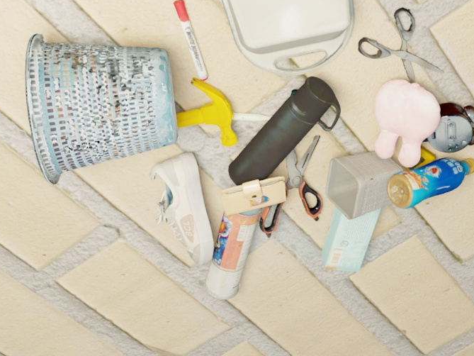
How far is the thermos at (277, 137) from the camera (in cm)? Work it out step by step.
Edges: (234, 183), (332, 89)
Real size across the line of sight ≈ 23.4 cm
Apparent size = √((332 - 234)² + (183 - 89)²) = 136 px
Focal length ≈ 650 px
Depth = focal length · real size / apparent size = 650 · 23.4 / 136 = 111.8 cm
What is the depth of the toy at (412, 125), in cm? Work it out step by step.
Edges: (405, 79), (405, 167)
Real size across the line of sight ≈ 15.6 cm
Apparent size = 167 - 79 = 88 px
Depth = focal length · real size / apparent size = 650 · 15.6 / 88 = 115.2 cm
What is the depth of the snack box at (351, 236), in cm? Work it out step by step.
Edges: (374, 210), (355, 272)
Real size across the line of sight ≈ 12.9 cm
Apparent size = √((374 - 355)² + (272 - 210)²) = 65 px
Depth = focal length · real size / apparent size = 650 · 12.9 / 65 = 129.0 cm
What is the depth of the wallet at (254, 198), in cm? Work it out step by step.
Edges: (222, 203), (286, 187)
Real size across the line of sight ≈ 11.7 cm
Apparent size = √((286 - 222)² + (203 - 187)²) = 66 px
Depth = focal length · real size / apparent size = 650 · 11.7 / 66 = 115.2 cm
